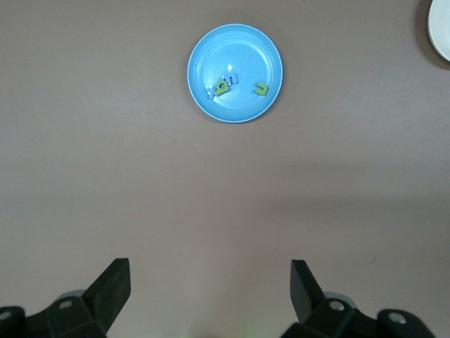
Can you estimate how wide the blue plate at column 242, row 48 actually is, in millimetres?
201 millimetres
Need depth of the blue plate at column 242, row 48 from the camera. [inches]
22.7 inches
